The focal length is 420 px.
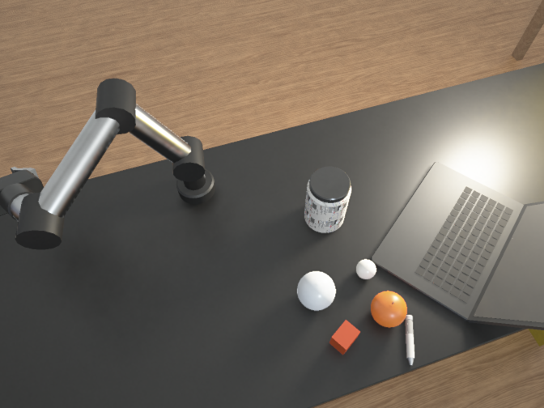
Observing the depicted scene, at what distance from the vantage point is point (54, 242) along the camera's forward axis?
68.7cm

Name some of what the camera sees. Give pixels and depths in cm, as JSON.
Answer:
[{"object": "ball", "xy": [366, 269], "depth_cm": 83.1}, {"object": "jar", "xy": [327, 199], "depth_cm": 80.5}, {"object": "block", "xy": [344, 337], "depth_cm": 75.7}, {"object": "marker", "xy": [410, 339], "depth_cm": 78.1}]

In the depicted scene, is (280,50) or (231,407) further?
(280,50)

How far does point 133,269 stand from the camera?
0.879 meters

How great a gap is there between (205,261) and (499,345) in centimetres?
136.3

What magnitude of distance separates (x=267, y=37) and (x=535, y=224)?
220.7 cm

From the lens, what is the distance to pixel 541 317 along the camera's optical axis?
0.688m

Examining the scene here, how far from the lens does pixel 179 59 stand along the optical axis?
2.578m

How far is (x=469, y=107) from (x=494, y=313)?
1.935ft

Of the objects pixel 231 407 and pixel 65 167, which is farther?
pixel 231 407

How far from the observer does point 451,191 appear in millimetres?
957

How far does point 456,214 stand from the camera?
0.924 metres

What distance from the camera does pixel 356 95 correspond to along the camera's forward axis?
2.390 m

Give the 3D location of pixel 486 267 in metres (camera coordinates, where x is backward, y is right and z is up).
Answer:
(-0.857, 0.441, -0.131)

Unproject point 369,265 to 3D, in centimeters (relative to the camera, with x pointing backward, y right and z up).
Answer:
(-83.3, 19.5, -12.4)

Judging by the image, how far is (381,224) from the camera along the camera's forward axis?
3.043 ft

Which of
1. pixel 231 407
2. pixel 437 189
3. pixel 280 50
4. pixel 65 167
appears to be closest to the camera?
pixel 65 167

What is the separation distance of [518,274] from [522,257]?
0.043 meters
